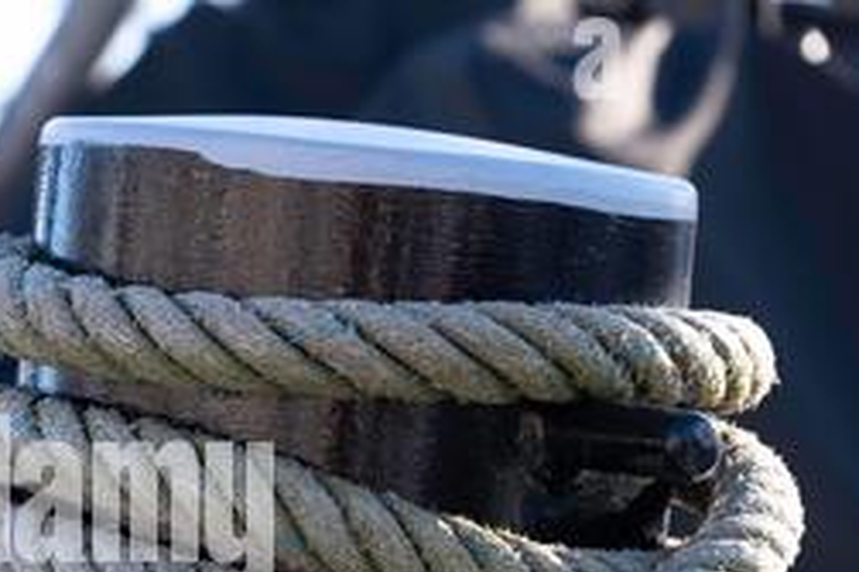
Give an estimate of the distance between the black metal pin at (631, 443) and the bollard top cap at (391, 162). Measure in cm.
Estimated: 12.7 cm.
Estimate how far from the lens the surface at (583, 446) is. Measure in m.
1.593 m or so.
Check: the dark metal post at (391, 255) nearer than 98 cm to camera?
no
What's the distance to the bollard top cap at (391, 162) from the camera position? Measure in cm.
157.2 cm or so.
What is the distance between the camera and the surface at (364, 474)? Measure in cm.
158.8 cm or so.
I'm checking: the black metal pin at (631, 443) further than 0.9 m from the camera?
yes
